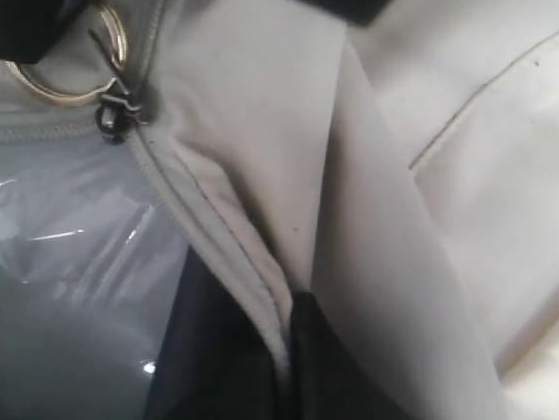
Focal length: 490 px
| depth of the spot at (x=400, y=123) (m) | 0.143 |
| camera depth of the spot at (x=147, y=304) (m) | 0.133 |
| depth at the spot at (x=417, y=177) (m) | 0.146 |
| distance camera to the spot at (x=303, y=119) (m) | 0.130 |
| the spot at (x=272, y=299) depth from viewpoint (m) | 0.105 |
| depth at the spot at (x=176, y=112) (m) | 0.122 |
| measured distance the spot at (x=176, y=112) to the spot at (x=303, y=119) (m) | 0.033 |
| the spot at (x=148, y=267) depth (m) | 0.133 |
